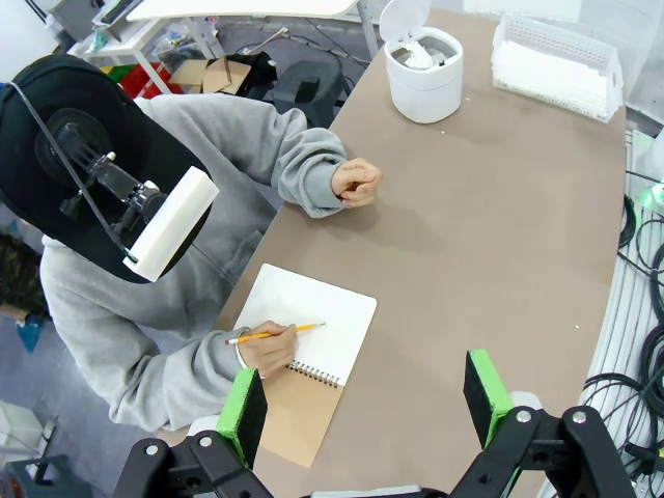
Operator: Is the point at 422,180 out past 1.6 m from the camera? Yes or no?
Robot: No.
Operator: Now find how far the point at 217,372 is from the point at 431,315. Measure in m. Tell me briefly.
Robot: Around 0.330 m, point to point.
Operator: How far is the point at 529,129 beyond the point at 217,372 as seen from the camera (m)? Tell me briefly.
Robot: Looks like 0.111 m.
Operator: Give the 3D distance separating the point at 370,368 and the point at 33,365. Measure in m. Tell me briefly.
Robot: approx 2.359 m
